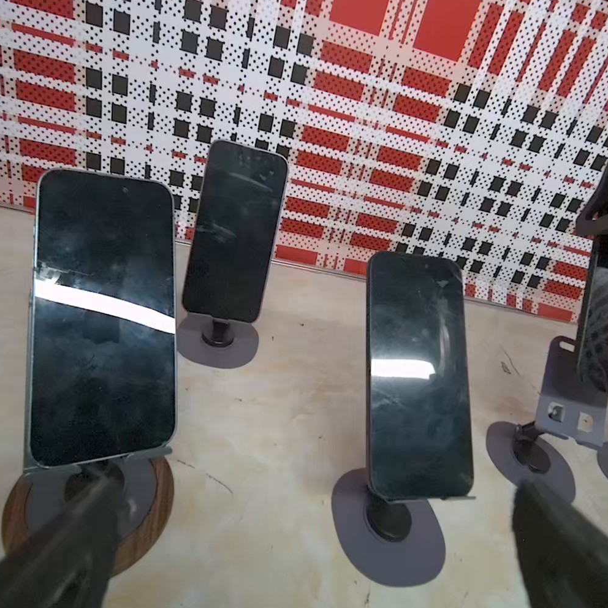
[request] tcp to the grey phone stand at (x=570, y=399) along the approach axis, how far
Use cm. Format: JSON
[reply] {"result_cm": 20.9}
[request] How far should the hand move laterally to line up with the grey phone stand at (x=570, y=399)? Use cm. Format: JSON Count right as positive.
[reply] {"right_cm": 22.3}
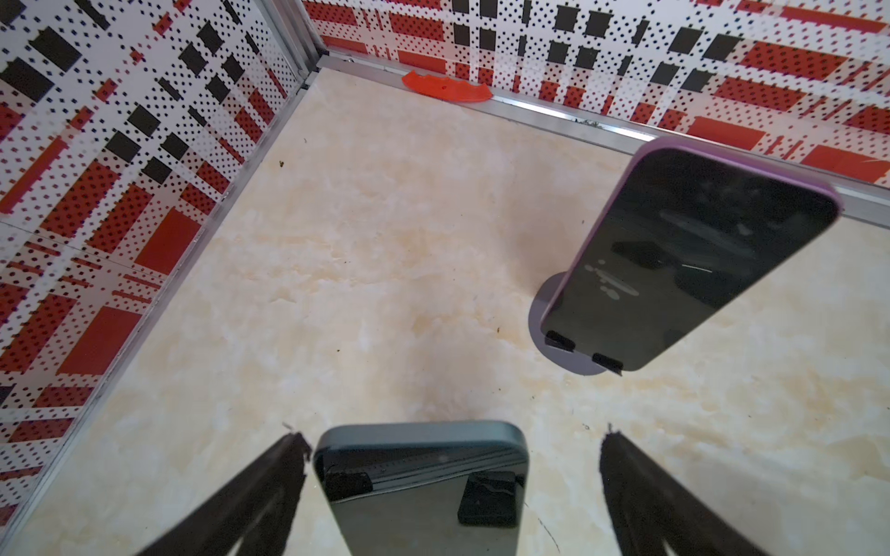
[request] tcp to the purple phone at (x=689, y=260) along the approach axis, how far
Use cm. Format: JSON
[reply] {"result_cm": 6.8}
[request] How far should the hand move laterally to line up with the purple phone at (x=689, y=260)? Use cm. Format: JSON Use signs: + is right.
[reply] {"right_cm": 11.0}
